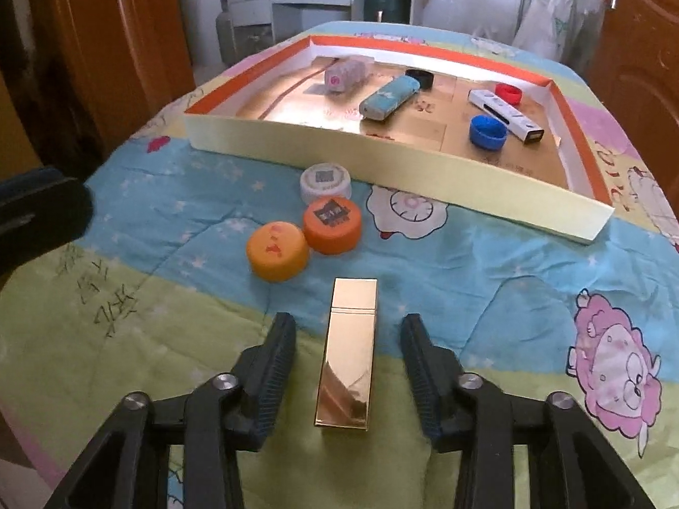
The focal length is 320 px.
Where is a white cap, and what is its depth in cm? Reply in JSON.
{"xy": [325, 182], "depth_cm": 17.5}
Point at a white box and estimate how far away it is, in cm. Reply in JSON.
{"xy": [503, 115], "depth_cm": 23.2}
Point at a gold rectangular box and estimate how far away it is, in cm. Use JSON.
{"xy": [346, 365], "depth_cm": 10.3}
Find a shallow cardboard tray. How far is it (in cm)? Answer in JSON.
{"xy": [407, 177], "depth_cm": 17.6}
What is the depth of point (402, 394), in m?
0.111
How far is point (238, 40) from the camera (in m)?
1.710
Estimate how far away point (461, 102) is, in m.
0.264
